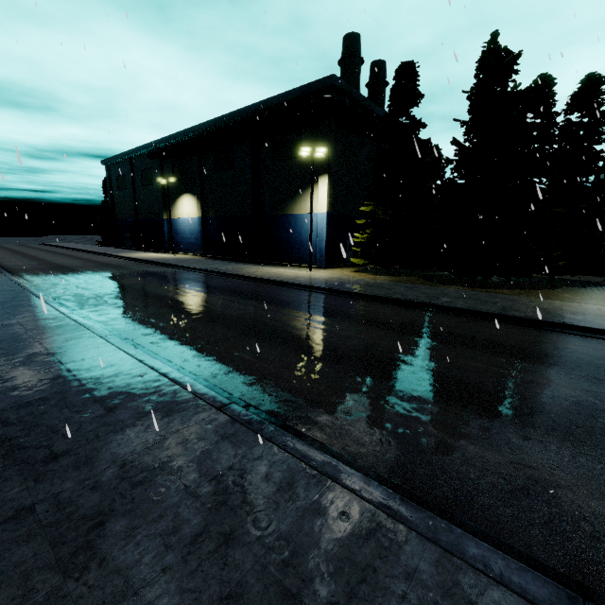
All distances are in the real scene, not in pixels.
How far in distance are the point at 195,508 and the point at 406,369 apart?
5826 mm

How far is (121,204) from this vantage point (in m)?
56.0

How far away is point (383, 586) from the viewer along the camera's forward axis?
8.89ft

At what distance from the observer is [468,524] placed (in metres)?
3.52

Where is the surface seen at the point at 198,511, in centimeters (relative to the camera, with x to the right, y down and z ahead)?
(-117, 236, 340)

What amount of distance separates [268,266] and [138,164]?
35.2 meters

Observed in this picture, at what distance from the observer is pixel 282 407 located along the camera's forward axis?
594 centimetres

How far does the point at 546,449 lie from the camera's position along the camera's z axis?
4898 mm

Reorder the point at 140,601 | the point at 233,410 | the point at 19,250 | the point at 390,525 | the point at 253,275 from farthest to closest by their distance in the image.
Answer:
the point at 19,250 → the point at 253,275 → the point at 233,410 → the point at 390,525 → the point at 140,601

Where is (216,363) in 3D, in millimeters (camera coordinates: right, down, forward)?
(-2237, 1594, 7910)

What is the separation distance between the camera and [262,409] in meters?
5.87

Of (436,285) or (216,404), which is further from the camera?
(436,285)

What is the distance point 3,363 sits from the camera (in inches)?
279

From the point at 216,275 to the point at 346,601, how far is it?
22.9 metres

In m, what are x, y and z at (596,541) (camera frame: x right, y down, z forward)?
(3.32, 2.70, 3.42)

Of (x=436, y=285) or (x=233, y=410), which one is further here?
(x=436, y=285)

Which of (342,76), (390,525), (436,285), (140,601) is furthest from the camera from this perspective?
(342,76)

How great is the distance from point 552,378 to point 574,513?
4.60 m

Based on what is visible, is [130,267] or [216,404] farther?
[130,267]

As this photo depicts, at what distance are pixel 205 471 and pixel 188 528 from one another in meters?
0.80

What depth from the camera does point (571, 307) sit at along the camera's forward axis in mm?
13852

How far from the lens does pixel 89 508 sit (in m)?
3.43

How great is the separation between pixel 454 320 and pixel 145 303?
13755 millimetres
